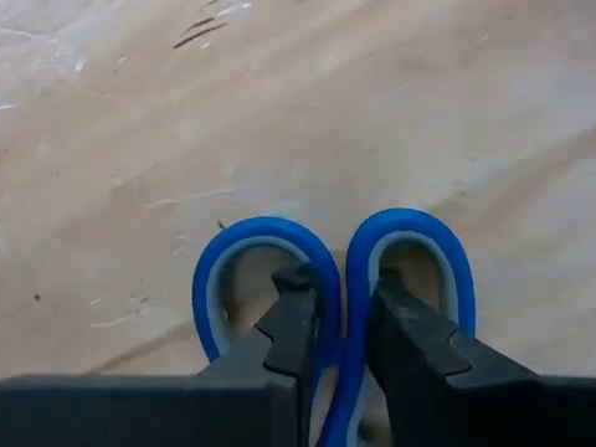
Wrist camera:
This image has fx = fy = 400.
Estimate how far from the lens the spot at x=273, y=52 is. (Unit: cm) 9.8cm
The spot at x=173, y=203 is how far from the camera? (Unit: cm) 10.6cm
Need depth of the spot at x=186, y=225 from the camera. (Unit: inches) 4.2in
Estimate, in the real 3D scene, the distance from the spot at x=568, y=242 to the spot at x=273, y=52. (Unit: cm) 8.4cm
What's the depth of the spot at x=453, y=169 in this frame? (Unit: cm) 9.5cm
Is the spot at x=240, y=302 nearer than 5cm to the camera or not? no
